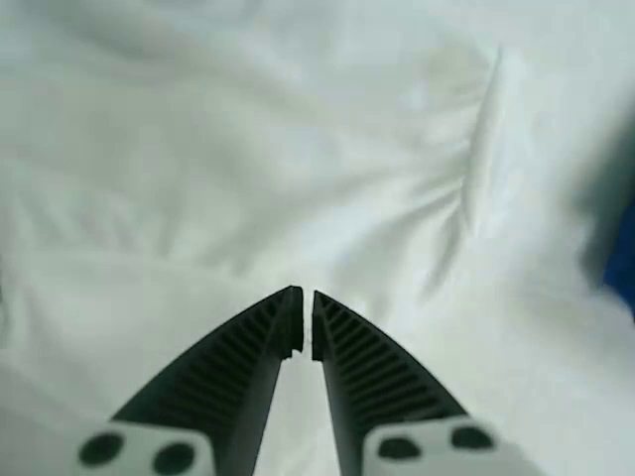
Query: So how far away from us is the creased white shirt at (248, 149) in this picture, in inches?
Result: 6.8 in.
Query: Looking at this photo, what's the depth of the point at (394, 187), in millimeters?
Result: 175 mm.
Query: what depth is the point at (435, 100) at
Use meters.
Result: 0.175 m.
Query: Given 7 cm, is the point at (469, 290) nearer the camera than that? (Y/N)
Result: N.
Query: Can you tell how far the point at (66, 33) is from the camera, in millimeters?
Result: 166 mm.
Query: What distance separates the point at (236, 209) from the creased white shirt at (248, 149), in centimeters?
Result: 2.4 cm.
